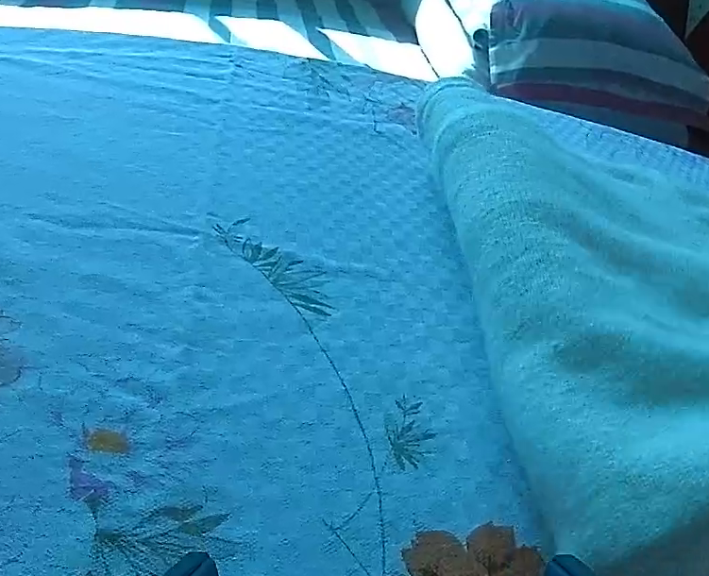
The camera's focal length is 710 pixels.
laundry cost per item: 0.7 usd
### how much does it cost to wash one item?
it costs 0.7 usd per item.

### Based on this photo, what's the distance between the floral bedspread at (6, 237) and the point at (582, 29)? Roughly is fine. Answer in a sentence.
I get 1204 mm.

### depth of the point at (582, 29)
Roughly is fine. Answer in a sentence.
It's about 1205 mm away.

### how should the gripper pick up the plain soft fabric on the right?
pinch a fold and lift gently

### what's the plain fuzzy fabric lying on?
a flower-patterned sheet

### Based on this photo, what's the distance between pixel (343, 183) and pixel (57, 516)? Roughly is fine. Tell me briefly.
~215 mm

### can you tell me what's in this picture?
a light blue sheet with printed flowers and leaves, a plain teal blanket-like cloth on the right, and striped fabric at the back in bright light.

